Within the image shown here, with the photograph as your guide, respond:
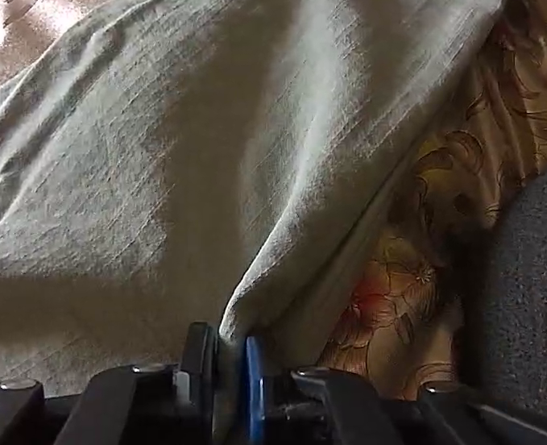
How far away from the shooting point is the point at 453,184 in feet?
0.738

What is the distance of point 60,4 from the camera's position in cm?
27.9

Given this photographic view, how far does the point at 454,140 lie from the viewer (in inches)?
9.22

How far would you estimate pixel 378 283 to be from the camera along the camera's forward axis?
18.0cm

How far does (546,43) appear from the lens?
262 mm

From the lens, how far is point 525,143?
0.796 feet

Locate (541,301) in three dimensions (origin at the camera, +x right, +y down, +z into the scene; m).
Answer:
(0.075, 0.022, 0.155)

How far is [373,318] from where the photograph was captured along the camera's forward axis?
17.5 cm

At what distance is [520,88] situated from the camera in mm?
251

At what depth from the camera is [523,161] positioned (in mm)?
239
